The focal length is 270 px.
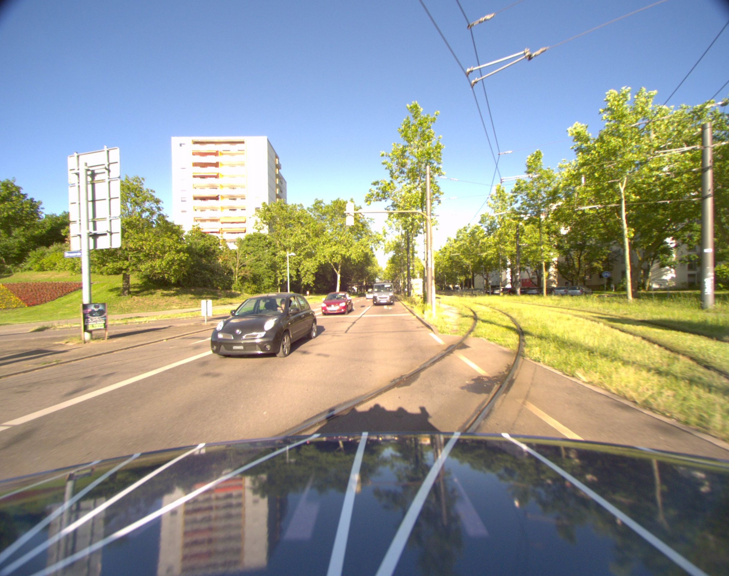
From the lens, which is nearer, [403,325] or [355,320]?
[403,325]

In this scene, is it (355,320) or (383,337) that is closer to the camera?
(383,337)

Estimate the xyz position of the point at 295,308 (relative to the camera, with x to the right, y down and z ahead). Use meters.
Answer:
(-1.96, 0.60, 7.71)

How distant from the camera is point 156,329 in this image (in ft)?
42.6

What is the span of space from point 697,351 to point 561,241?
52.1 metres

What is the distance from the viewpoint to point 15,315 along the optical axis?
19.8 m

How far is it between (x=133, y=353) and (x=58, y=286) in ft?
95.8

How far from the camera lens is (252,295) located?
38.9 m

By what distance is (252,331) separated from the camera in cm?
591

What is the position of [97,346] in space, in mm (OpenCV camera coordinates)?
(-8569, 1883, 8725)

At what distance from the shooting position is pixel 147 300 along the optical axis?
86.3 ft

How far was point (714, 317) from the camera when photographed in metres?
8.13

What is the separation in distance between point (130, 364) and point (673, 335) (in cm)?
1403

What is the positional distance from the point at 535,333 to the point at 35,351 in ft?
49.2

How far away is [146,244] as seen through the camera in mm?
23291

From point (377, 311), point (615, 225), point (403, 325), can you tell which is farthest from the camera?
point (615, 225)

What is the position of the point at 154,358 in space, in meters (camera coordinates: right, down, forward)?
(-5.60, 1.89, 7.22)

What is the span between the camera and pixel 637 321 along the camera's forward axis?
31.4ft

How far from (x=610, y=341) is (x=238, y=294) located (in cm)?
3794

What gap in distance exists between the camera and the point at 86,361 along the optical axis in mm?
7034

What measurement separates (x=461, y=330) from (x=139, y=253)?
28.8 m

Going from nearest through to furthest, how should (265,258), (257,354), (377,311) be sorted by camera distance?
(257,354)
(377,311)
(265,258)
